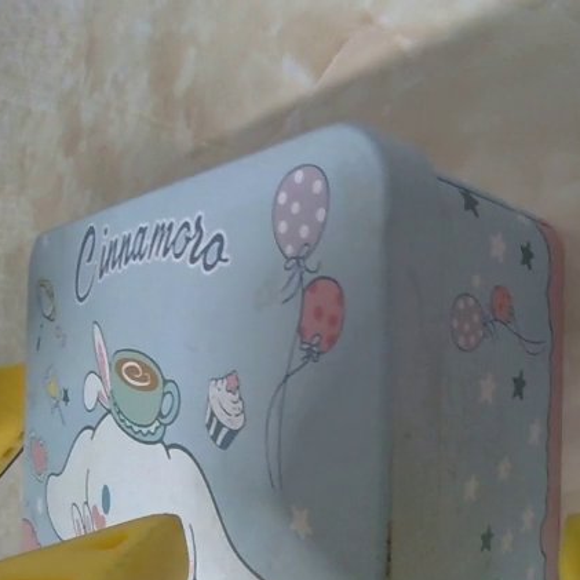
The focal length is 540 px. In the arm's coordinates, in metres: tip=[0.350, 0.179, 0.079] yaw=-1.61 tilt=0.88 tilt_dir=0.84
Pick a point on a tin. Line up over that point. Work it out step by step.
Tin: at (273, 345)
Going straight down, the gripper lands at: (374, 541)
Gap right in the image ~ -0.018 m
Gap up in the image ~ 0.034 m
Image right, in the arm's axes = (cos(yaw), sin(yaw)) = (cos(-1.61), sin(-1.61)) = (-0.039, -0.999)
Image up, in the arm's axes = (-sin(yaw), cos(yaw)) = (0.999, -0.039)
Move = gap right * image right + gap up * image up = -0.018 * (-0.039, -0.999) + 0.034 * (0.999, -0.039) = (0.035, 0.017) m
Target = tip + move = (0.350, 0.179) + (0.035, 0.017) = (0.385, 0.196) m
Length of the move = sqrt(0.035**2 + 0.017**2) = 0.039 m
Lined up before moving (within 0.02 m)? 0.039 >= 0.02, so no
